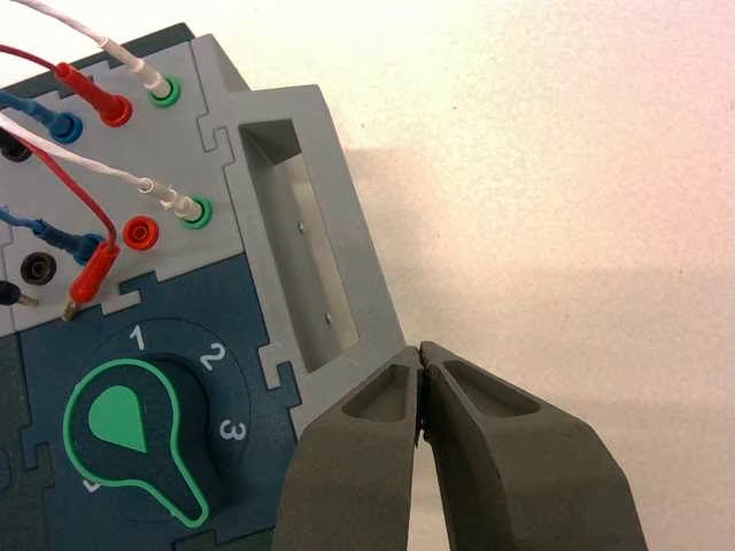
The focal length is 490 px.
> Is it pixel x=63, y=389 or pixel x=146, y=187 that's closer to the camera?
Pixel x=146, y=187.
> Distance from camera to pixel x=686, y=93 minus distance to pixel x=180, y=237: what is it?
About 6.9 cm.
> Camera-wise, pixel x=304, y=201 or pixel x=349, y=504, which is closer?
Pixel x=349, y=504.
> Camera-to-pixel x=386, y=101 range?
About 28.9 cm.
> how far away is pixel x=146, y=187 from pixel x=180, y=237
About 3.7 cm.
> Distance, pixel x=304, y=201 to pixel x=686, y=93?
About 22.3 cm.
